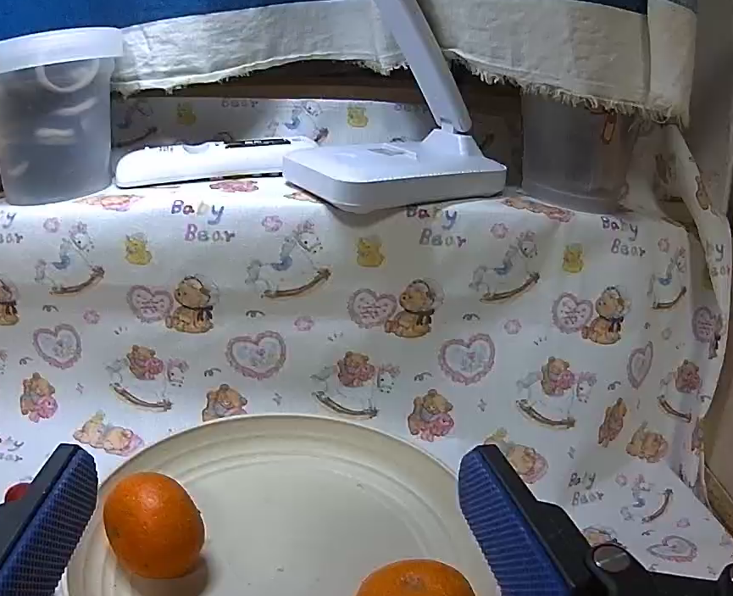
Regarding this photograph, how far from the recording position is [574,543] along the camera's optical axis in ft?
0.257

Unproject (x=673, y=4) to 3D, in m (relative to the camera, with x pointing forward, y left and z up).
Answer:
(0.194, -0.158, 0.141)

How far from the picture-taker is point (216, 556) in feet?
0.717

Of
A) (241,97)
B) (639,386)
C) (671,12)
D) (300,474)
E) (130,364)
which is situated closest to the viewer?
(671,12)

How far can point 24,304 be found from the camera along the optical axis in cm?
27.8

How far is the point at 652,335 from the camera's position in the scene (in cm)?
32.6

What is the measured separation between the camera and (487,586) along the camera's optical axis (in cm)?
19.8

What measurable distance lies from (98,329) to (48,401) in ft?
0.226

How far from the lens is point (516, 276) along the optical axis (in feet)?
1.025

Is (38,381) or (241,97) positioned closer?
(38,381)

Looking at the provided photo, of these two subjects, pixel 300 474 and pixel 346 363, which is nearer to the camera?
pixel 300 474

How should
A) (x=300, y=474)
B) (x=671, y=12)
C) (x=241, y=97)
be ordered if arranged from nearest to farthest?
(x=671, y=12)
(x=300, y=474)
(x=241, y=97)

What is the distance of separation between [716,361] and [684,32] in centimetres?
21.6

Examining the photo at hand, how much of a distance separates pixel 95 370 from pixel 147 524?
15.2 cm

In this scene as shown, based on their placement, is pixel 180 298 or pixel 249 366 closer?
pixel 180 298

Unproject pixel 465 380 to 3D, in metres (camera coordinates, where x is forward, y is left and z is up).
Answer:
(0.327, -0.064, -0.052)

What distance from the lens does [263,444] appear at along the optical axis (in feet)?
0.942

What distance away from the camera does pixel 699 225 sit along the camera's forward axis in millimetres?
305

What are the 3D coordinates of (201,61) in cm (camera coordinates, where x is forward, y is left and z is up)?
(29.4, 10.0, 15.1)

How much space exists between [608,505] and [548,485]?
0.178ft

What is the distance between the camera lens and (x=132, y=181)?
0.301m

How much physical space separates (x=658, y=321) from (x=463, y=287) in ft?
0.503

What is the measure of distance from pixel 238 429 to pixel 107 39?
24.9 cm
